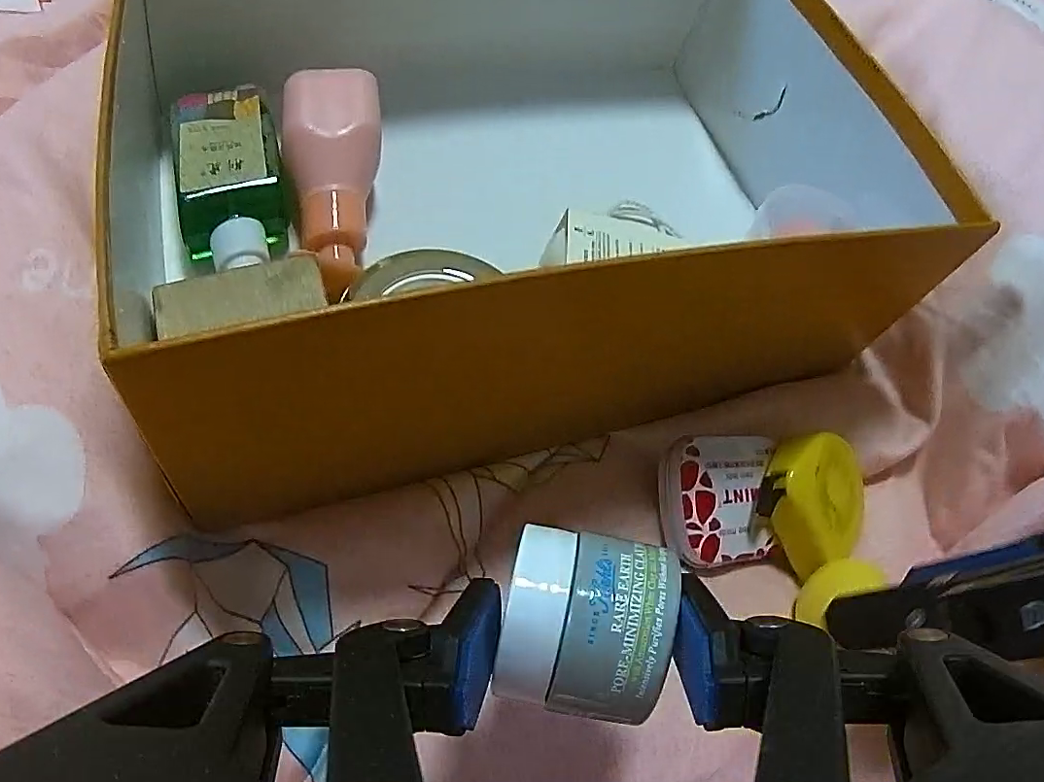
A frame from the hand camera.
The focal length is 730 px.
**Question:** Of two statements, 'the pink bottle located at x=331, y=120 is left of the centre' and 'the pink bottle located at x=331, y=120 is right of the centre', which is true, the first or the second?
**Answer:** the first

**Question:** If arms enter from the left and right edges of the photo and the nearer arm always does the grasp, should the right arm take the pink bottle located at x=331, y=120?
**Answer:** no

